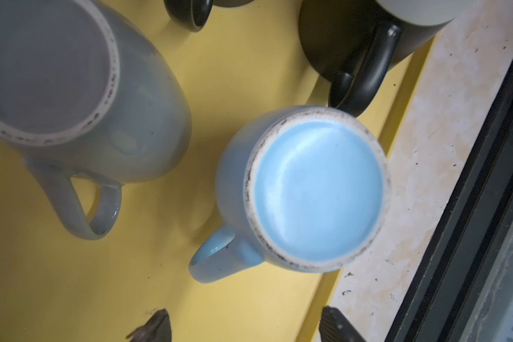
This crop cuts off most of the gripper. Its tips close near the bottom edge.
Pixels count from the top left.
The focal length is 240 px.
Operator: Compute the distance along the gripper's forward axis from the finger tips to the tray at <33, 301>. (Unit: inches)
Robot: About 2.4 in.
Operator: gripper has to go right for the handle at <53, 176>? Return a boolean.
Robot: False
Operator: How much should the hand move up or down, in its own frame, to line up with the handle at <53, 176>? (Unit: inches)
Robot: 1.9 in up.
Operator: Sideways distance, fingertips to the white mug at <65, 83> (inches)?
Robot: 2.4 in to the left.
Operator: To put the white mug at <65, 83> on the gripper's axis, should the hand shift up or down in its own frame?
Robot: Up.
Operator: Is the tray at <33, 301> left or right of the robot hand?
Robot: Left.
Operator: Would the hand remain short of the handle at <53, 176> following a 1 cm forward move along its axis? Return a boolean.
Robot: True
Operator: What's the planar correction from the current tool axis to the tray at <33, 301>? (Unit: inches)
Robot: 6.0 in to the left, 2.4 in down.
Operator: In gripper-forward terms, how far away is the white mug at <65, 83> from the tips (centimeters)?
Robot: About 2.7 cm.
